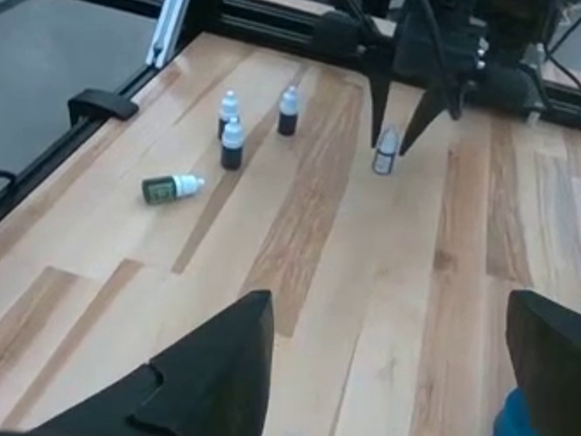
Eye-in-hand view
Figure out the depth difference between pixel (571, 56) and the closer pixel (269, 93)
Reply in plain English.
Pixel (571, 56) sits 228.8 cm further back.
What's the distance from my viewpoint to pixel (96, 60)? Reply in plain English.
Maybe 224.8 cm.
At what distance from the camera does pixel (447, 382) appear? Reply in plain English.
Roughly 36.9 cm.
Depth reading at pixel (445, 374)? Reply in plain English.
That's 37.4 cm.
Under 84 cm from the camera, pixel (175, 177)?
Yep
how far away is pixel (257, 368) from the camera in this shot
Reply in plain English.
It's roughly 9.2 cm from the lens.
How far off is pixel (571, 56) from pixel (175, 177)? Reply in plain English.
The distance is about 303.0 cm.
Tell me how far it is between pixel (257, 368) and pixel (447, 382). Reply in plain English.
Straight line: 31.0 cm.
